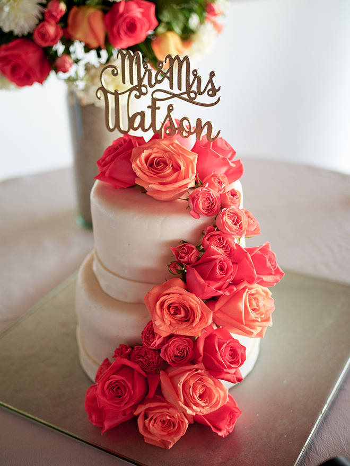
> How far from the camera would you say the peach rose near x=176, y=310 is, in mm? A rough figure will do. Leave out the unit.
694
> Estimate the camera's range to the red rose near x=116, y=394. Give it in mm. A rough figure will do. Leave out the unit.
727
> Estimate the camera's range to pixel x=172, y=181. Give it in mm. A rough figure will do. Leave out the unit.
718
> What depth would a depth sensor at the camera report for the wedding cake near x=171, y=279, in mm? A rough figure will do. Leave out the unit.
711
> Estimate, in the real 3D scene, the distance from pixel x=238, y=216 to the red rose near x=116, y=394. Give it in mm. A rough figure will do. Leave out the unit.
214
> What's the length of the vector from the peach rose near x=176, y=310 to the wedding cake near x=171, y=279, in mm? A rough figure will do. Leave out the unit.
33
